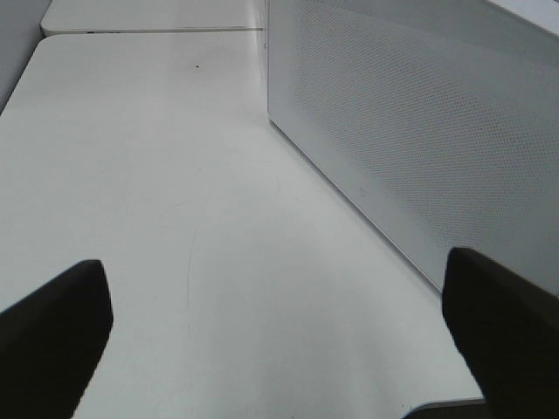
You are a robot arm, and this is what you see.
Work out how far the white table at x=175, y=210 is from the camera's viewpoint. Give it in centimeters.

46.4 cm

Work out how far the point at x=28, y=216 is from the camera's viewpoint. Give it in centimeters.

45.6 cm

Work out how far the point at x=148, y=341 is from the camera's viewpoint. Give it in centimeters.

37.1 cm

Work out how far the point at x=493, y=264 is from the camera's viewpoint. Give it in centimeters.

10.8 cm

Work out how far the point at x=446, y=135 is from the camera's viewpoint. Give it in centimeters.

31.3 cm

